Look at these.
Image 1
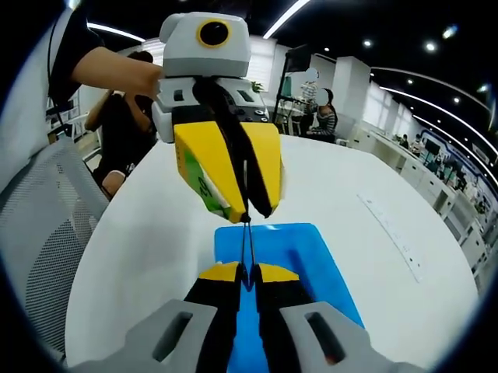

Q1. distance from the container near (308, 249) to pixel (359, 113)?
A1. I'd say 455.9 cm.

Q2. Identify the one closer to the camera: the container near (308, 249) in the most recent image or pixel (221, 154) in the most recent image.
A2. The nearer one is pixel (221, 154) in the most recent image.

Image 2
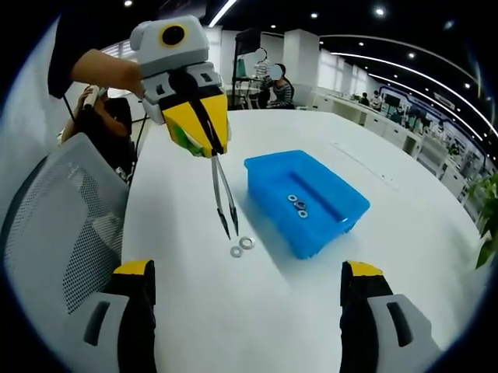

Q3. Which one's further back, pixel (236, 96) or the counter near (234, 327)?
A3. That's pixel (236, 96).

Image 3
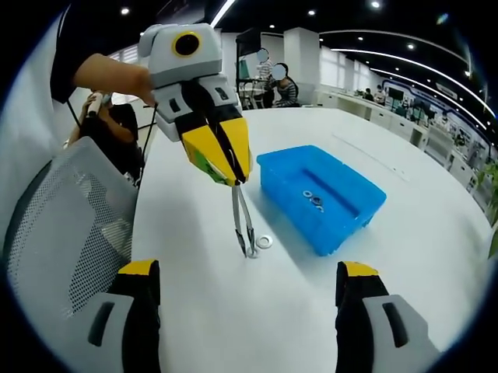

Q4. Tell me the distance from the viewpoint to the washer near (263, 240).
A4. About 18.6 cm from the camera.

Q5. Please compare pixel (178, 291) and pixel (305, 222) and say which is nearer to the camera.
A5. Looks like pixel (178, 291).

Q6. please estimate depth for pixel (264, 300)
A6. Estimated at 13.0 cm.

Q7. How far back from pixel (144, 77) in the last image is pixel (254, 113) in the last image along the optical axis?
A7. Close to 55.3 cm.

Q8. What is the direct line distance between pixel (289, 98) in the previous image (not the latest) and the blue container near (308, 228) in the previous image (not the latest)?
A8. About 218.8 cm, straight-line.

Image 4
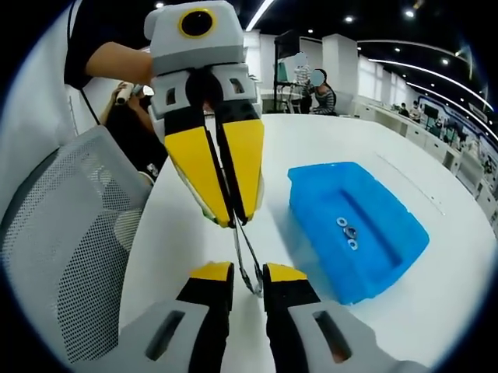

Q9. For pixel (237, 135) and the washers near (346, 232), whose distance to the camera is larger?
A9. The washers near (346, 232), I'd say.

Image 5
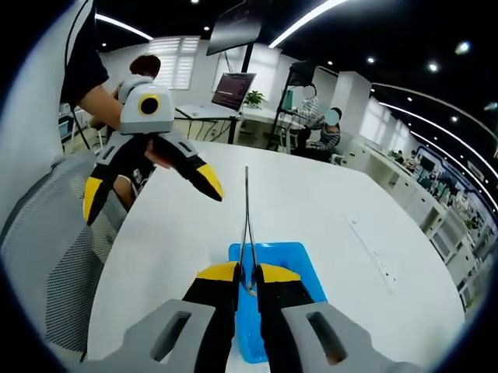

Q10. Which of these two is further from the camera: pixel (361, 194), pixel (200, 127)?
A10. Pixel (200, 127), I'd say.

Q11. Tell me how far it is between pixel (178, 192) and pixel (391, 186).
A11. About 405.5 cm.

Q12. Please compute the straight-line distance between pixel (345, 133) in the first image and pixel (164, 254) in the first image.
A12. They're about 244.8 cm apart.

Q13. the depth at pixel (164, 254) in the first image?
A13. 17.9 cm from the camera.

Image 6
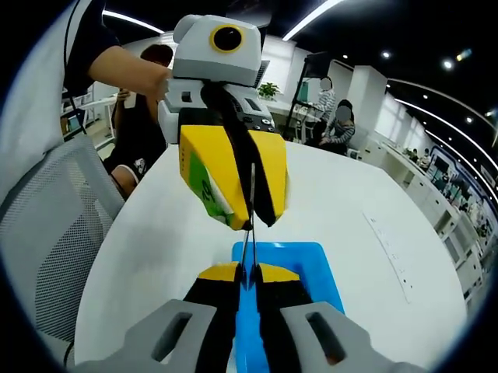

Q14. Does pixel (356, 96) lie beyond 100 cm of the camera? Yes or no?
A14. Yes.

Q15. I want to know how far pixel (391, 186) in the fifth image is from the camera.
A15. Close to 268.0 cm.

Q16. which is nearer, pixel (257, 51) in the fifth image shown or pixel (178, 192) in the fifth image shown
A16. Pixel (178, 192) in the fifth image shown is closest.

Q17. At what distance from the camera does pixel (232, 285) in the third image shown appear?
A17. It's about 14.3 cm away.

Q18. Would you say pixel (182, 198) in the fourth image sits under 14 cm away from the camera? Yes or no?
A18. No.

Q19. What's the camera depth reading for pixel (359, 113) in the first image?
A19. Around 322.1 cm.

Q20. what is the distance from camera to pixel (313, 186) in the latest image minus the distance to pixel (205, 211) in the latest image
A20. Pixel (313, 186) in the latest image is farther by 14.7 cm.

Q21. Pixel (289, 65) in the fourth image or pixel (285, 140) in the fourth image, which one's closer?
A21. Pixel (285, 140) in the fourth image, I think.

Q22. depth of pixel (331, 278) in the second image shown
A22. Approximately 15.5 cm.

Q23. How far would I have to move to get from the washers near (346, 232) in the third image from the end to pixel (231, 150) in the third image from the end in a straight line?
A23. The distance is about 17.1 cm.

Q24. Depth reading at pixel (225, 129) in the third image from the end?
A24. Roughly 7.5 cm from the viewpoint.

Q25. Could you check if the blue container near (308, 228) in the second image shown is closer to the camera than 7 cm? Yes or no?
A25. No.

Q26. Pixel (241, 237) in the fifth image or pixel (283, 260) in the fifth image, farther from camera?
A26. Probably pixel (241, 237) in the fifth image.

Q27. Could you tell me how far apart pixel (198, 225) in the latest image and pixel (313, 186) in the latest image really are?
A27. Straight line: 32.2 cm.

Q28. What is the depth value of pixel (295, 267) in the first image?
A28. Pixel (295, 267) in the first image sits about 19.1 cm away.

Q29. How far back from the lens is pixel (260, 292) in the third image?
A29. The depth is 13.7 cm.

